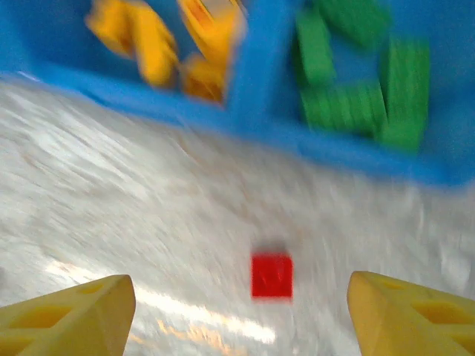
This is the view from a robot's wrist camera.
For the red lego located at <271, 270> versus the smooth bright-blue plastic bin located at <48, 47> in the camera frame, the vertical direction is down.
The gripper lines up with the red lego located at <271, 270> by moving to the right.
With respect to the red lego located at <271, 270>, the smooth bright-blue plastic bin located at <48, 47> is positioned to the left in the frame.
